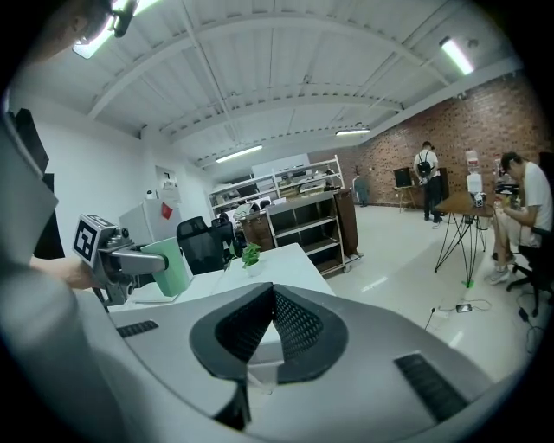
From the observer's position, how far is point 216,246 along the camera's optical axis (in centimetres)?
122.3

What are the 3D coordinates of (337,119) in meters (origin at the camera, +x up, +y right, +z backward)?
(2.788, 1.777, -2.867)

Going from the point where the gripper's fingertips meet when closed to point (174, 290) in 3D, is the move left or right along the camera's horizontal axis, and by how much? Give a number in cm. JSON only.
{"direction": "left", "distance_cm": 15.0}

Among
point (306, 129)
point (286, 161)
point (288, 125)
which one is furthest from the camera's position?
point (286, 161)

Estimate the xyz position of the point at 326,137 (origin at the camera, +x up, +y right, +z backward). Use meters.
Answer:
(2.881, 1.859, -3.873)

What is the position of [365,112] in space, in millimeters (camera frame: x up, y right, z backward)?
(2911, 2488, -2446)

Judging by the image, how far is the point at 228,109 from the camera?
5.880 feet

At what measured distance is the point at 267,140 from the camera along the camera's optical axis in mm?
3393

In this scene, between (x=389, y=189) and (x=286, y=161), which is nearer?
(x=389, y=189)

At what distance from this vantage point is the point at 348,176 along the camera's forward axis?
215.10 inches

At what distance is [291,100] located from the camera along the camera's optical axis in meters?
1.842

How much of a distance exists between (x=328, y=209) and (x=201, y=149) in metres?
3.239

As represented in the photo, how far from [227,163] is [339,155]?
16.695 feet

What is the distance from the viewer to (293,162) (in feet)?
16.304

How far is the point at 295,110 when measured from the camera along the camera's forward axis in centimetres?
227.8

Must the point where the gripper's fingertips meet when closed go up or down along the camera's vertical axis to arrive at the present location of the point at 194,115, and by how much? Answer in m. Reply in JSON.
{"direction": "up", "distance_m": 1.807}

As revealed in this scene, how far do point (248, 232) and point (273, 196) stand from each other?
141.42 inches

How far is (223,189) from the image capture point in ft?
11.345

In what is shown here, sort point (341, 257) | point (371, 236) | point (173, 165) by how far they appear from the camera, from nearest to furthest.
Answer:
point (341, 257) < point (173, 165) < point (371, 236)

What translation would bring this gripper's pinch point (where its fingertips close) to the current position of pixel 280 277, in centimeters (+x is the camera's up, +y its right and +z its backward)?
(-26.0, 4.6, -57.6)

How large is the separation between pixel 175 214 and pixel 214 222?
1139 mm

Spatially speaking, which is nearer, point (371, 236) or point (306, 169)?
point (371, 236)

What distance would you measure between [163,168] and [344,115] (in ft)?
13.947

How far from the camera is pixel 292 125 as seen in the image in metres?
2.886

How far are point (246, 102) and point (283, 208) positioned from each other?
79.18 inches

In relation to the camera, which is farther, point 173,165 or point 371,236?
point 371,236

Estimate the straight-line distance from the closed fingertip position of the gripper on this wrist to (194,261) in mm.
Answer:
1395
